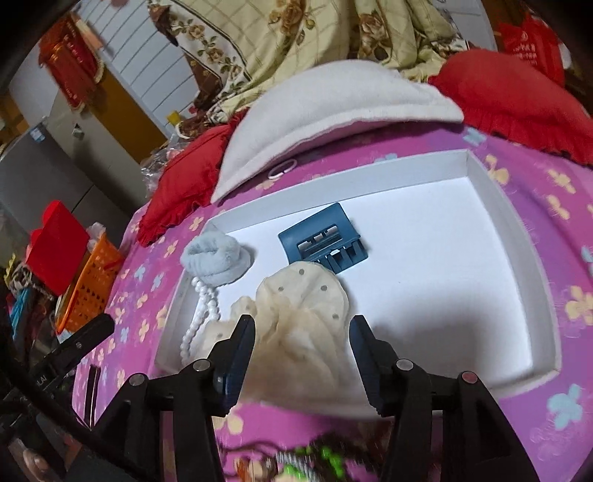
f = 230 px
Input: At which pixel can you see the cream dotted scrunchie, and how far away, in mm?
Output: (307, 315), 148 mm
Input: Distance from the point at (272, 118) to the point at (118, 236)?
Output: 1334 mm
Input: Find the grey pillow and give the pixel.
Output: (333, 111)
Input: Where in the image can you see a grey fluffy scrunchie?
Output: (217, 259)
